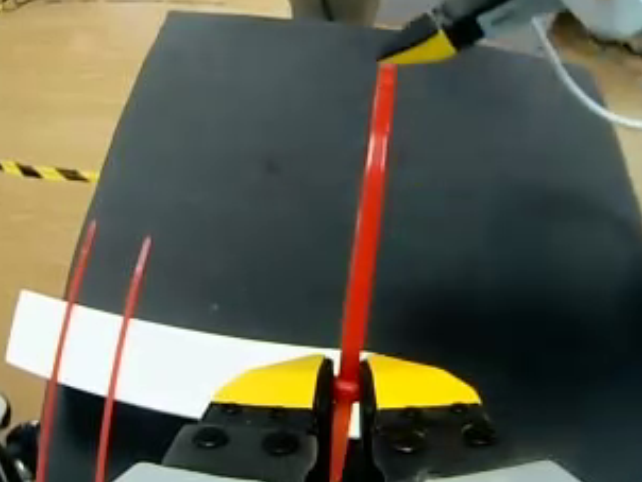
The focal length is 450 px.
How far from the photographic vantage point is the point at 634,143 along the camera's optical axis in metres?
1.592

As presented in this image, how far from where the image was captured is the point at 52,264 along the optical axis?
47.14 inches

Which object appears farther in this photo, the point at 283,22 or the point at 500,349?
the point at 283,22

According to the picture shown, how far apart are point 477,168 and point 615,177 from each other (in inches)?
8.64

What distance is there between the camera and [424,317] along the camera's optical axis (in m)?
0.435

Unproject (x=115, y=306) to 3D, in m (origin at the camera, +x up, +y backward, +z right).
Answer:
(-0.071, -0.412, -0.202)

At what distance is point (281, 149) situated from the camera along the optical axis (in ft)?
1.648

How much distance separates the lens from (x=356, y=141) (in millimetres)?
514

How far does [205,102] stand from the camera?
0.521 meters

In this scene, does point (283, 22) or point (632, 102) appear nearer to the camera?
point (283, 22)

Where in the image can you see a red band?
[364, 215]

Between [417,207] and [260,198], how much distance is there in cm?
17.0

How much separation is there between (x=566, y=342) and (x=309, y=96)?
420 millimetres

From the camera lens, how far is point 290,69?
553 millimetres

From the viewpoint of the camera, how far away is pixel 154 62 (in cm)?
54.1

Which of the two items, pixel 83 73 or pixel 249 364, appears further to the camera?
pixel 83 73

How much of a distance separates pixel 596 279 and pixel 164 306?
1.556 ft

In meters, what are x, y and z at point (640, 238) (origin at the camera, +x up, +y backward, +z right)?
(-0.015, -0.486, 0.416)
